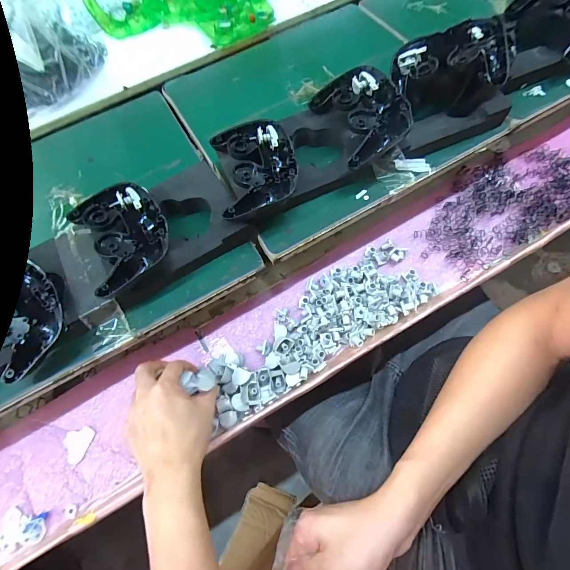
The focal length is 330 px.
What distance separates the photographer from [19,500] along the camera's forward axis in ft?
1.358

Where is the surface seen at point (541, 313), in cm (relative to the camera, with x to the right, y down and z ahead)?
(25.5, 2.8, 32.4)

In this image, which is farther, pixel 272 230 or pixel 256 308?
pixel 256 308

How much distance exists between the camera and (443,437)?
12.25 inches

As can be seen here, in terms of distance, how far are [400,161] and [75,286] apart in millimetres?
443

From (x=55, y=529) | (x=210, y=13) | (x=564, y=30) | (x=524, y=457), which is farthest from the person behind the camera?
(x=210, y=13)

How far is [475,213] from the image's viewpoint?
20.34 inches

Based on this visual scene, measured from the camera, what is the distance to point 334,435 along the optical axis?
0.454m

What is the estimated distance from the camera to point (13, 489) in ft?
1.374

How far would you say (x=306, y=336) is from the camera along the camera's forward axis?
46.6cm

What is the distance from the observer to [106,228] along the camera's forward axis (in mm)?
381

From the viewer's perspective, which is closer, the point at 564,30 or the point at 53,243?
the point at 53,243

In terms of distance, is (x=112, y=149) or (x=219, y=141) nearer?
(x=219, y=141)

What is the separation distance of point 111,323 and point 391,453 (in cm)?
38.9

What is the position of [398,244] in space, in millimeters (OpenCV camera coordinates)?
(180, -64, 518)

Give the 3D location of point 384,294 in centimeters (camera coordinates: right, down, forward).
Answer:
(14.0, 1.3, 46.1)

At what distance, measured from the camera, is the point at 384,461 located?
1.397ft

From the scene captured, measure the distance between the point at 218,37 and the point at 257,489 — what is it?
0.823 meters

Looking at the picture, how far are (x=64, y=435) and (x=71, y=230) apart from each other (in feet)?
0.908

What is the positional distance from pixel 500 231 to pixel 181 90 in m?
0.576

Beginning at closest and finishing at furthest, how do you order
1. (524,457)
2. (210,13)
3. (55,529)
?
(524,457), (55,529), (210,13)

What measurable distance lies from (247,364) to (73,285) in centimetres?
23.8

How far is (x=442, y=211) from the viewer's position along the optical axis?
0.531m
